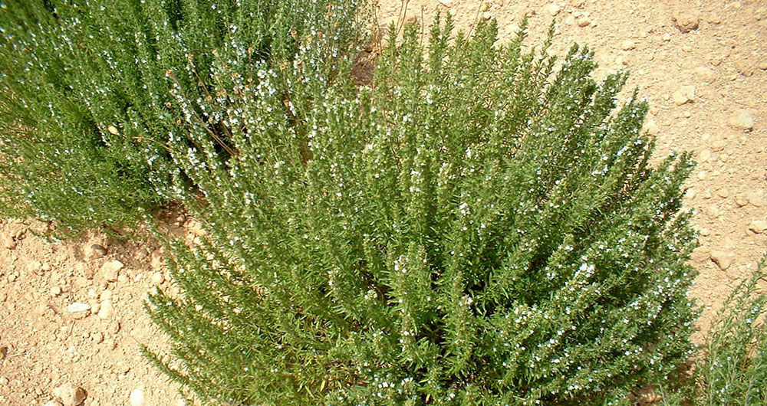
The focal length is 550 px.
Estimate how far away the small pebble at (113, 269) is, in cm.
369.7
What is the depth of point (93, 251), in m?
3.729
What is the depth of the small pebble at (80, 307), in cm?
356.8
